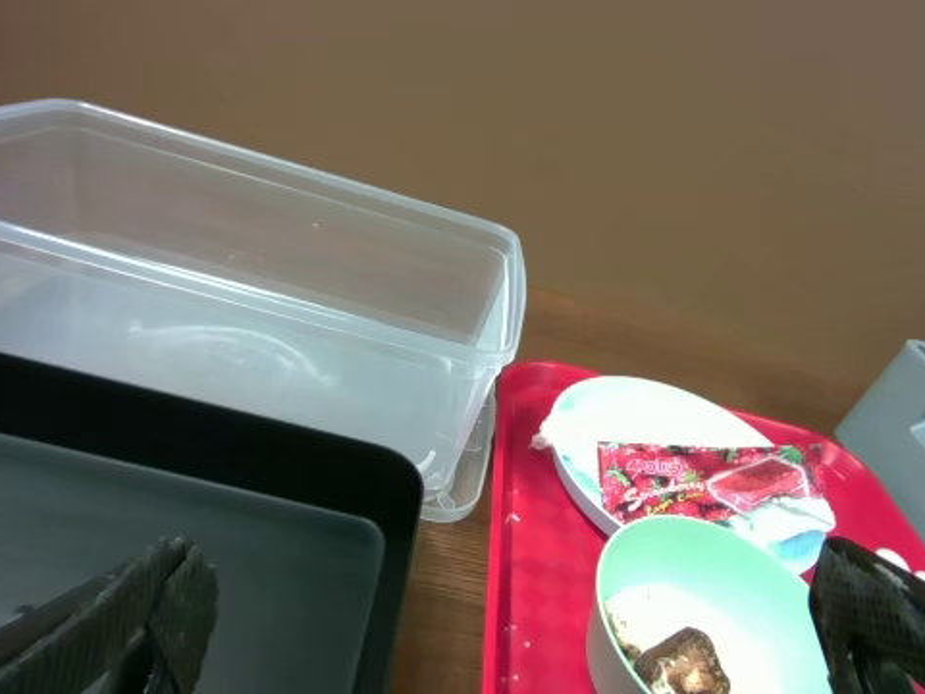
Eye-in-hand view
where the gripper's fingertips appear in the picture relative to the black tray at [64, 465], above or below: below
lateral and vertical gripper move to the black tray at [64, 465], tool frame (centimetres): left: 20.6, down: 10.1
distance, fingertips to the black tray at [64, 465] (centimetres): 28.0
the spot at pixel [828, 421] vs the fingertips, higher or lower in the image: higher
